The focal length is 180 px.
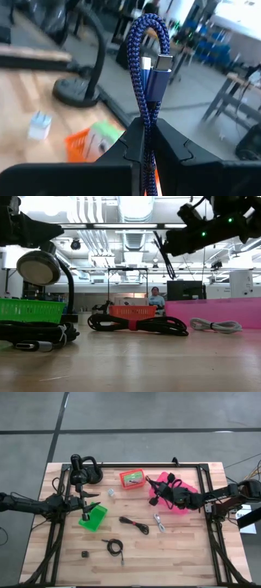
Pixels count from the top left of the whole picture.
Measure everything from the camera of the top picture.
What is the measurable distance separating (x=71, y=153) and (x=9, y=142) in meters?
0.118

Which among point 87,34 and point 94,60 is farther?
point 87,34

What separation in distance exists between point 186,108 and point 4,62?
273.8 centimetres

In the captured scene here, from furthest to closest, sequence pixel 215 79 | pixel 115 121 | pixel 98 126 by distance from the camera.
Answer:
1. pixel 215 79
2. pixel 115 121
3. pixel 98 126

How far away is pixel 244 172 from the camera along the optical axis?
0.034 m

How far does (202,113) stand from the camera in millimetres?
2963

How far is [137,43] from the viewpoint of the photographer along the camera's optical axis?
0.088 m

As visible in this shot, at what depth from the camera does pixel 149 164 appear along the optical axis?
0.095 metres

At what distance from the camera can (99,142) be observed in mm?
287

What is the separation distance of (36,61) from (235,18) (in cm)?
520.4

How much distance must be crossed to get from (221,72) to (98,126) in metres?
5.383

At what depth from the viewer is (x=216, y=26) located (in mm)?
4727

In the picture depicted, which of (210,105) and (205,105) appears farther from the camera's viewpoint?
(205,105)

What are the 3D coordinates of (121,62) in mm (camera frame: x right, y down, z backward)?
(-175, -689, -3476)

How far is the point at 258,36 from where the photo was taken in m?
4.245

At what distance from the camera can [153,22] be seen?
8.7cm

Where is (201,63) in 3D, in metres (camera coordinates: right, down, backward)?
(2.070, -0.992, -5.088)

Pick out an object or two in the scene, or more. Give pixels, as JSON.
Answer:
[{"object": "purple cable", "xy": [148, 60]}]
